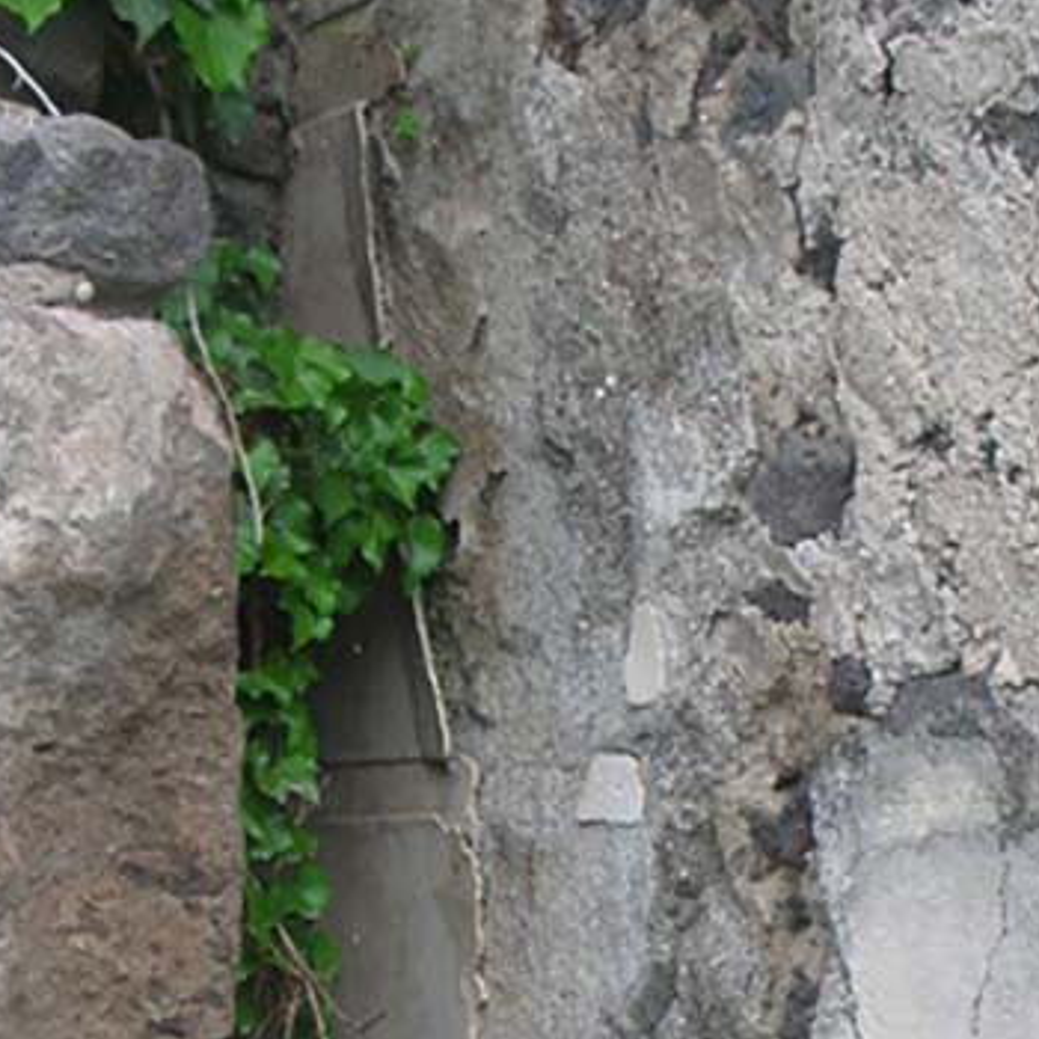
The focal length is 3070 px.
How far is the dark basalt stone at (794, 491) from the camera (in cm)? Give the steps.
Edge pixels: (800, 419), (799, 545)
True span ≈ 9.4 cm
Apparent span = √((800 − 799)² + (545 − 419)²) = 126 px
Distance = focal length × true span ÷ apparent span = 3070 × 9.4 ÷ 126 = 229.0 cm
